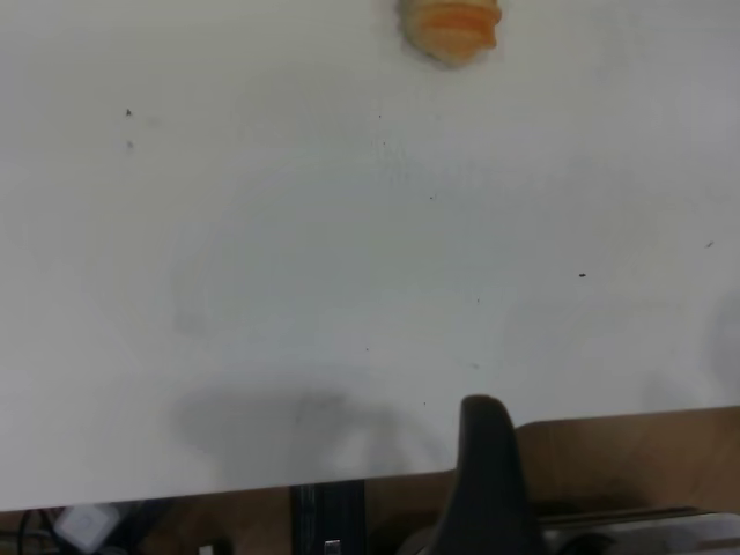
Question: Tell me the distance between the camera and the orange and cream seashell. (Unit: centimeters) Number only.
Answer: 42.7

